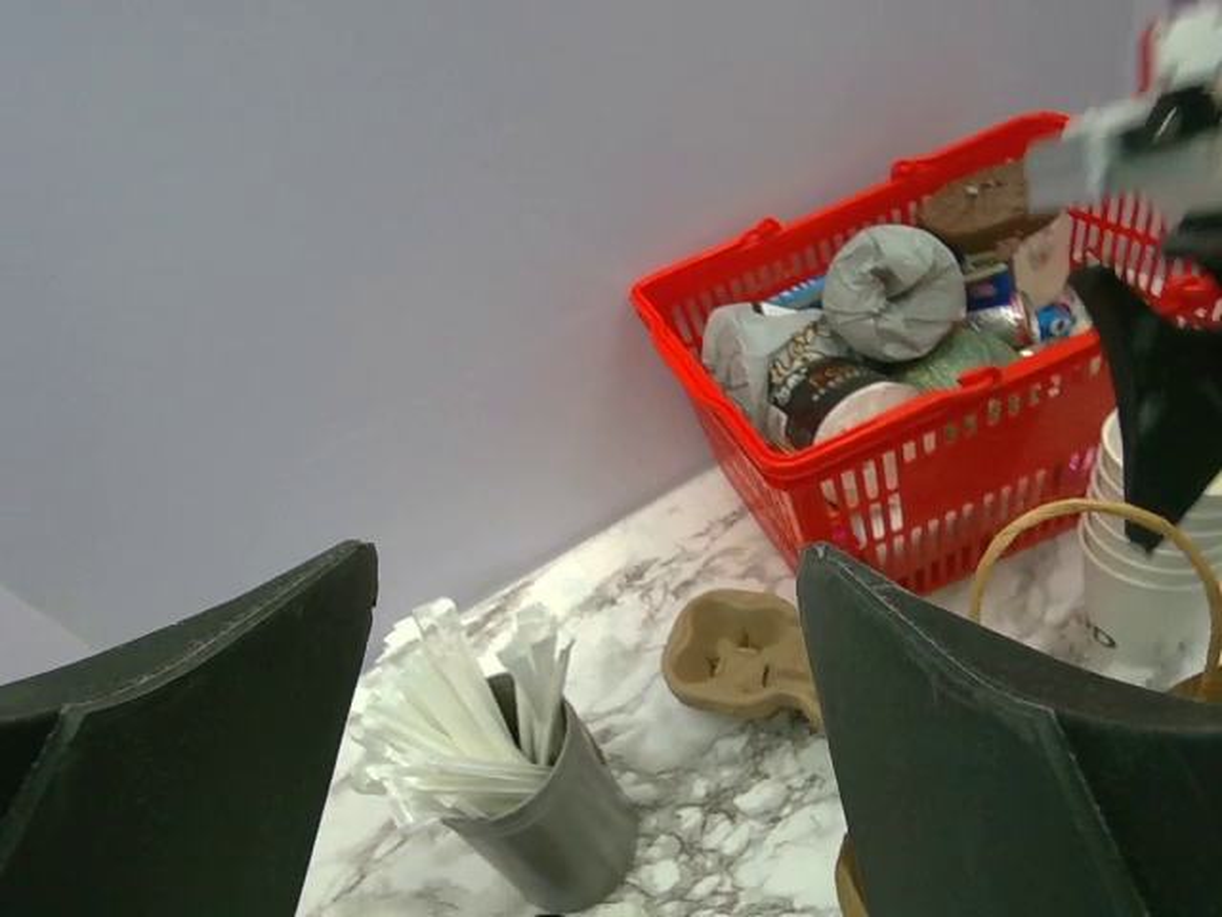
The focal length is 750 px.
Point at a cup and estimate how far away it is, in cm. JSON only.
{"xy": [566, 845], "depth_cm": 49.2}
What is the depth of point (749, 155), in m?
0.691
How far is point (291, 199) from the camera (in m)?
0.554
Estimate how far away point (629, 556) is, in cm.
78.9
